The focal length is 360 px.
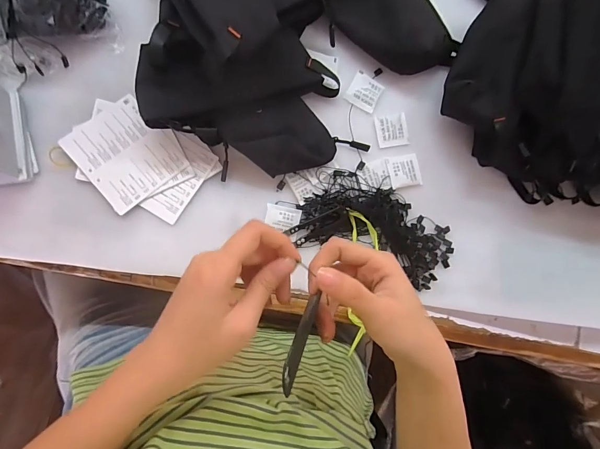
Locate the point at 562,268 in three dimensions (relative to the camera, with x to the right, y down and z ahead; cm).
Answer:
(33.5, 5.6, 45.9)

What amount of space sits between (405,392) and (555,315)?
28.7 centimetres

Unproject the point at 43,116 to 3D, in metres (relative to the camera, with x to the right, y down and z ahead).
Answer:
(-0.274, -0.116, 0.384)

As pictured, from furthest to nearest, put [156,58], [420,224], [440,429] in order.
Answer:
1. [420,224]
2. [156,58]
3. [440,429]

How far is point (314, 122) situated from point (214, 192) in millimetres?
139

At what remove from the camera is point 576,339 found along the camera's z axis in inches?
18.20

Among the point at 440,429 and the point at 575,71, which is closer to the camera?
the point at 440,429

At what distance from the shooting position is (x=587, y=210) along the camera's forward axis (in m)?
0.465

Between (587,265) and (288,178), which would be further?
(587,265)

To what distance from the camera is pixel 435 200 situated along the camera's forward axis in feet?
1.450

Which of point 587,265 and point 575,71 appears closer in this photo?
point 575,71

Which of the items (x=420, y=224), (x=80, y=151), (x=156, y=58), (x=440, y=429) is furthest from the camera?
(x=420, y=224)

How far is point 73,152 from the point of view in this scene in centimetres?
37.3

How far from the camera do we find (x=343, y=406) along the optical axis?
38.4 centimetres

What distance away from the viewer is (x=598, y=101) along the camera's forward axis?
1.092 feet

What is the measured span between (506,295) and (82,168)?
1.684 ft

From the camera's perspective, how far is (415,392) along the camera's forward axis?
28.7 centimetres

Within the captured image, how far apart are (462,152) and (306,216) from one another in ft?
0.710

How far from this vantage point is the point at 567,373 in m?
0.658

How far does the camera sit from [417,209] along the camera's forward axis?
0.437 metres

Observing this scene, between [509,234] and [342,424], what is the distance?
31.0 centimetres

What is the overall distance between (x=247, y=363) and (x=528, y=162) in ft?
1.315

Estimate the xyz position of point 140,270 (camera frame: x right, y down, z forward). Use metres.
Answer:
(-0.170, 0.049, 0.383)
